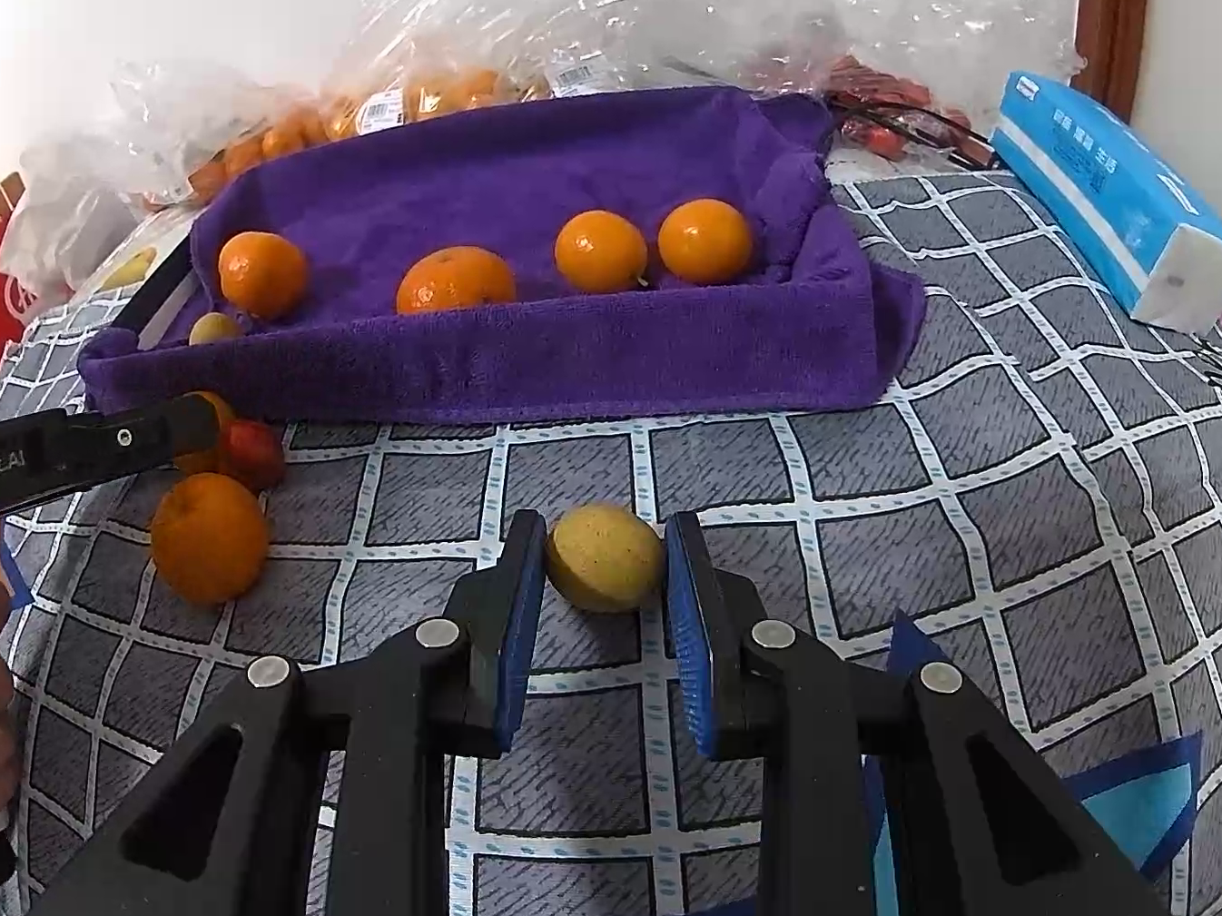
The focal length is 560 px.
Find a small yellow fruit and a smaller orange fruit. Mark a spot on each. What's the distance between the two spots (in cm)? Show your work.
Small yellow fruit: pixel (606, 560), depth ~ 10.7 cm
Smaller orange fruit: pixel (703, 241), depth ~ 18.8 cm
Difference across the image ~ 9.1 cm
Depth difference = 18.8 - 10.7 = 8.1 cm
Total distance = sqrt(difference across the image**2 + depth difference**2) = sqrt(9.1**2 + 8.1**2) = 12.2 cm
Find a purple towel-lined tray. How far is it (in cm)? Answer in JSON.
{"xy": [819, 327], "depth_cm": 15.0}
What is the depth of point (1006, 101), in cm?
23.0
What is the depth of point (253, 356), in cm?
16.3
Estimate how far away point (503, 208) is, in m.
0.27
